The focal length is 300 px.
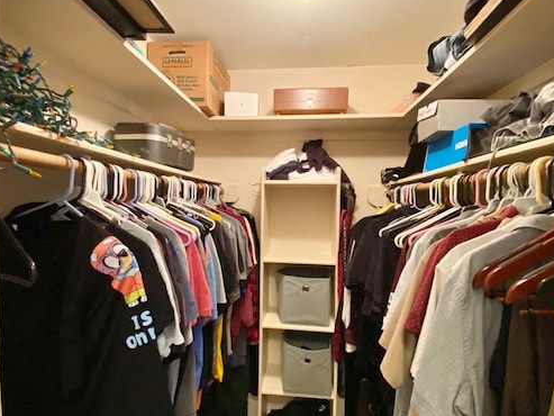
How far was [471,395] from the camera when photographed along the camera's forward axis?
61 cm

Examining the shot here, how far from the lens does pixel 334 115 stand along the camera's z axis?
1.60 metres

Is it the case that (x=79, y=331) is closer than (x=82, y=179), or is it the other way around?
(x=79, y=331)

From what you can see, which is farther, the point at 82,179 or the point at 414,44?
the point at 414,44

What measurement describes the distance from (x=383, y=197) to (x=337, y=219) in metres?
0.50

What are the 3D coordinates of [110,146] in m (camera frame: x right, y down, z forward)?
(-0.62, -0.23, 1.14)

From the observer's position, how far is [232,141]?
196 centimetres

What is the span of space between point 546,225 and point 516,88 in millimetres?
816

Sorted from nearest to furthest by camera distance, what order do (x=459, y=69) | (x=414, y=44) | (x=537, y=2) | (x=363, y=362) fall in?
(x=537, y=2)
(x=459, y=69)
(x=363, y=362)
(x=414, y=44)

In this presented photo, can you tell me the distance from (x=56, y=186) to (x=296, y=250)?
51.2 inches

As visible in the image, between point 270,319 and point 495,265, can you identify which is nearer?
point 495,265

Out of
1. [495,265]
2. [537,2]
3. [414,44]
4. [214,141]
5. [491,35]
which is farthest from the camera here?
[214,141]

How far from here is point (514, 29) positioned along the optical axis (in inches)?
33.2

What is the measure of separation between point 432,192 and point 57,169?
1.19m

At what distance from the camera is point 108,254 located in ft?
2.19

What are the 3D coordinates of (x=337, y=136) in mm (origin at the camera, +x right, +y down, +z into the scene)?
(372, -436, 1894)

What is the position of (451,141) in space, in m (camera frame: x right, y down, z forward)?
(0.62, -0.24, 1.10)

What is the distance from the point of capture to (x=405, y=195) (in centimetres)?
141

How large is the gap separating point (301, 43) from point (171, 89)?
29.8 inches

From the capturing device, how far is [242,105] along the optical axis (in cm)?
167

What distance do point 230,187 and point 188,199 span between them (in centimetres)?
62

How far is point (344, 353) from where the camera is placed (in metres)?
1.61

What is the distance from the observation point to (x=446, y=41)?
117cm
